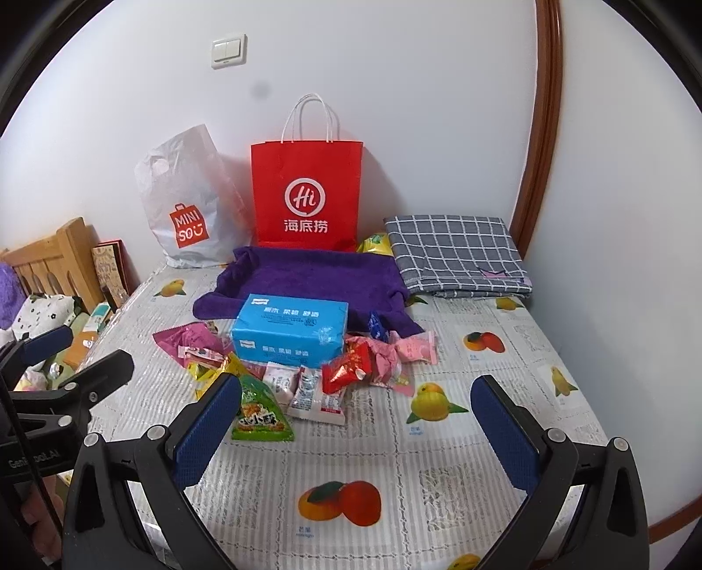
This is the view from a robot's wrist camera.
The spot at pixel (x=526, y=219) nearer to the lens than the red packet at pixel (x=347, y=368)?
no
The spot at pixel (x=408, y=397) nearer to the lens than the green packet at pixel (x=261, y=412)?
no
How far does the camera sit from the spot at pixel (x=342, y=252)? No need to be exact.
approximately 59 centimetres
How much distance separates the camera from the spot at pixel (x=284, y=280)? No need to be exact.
approximately 54 centimetres
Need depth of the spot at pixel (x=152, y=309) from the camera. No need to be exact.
approximately 43 centimetres
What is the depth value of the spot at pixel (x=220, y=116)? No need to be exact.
approximately 48 centimetres
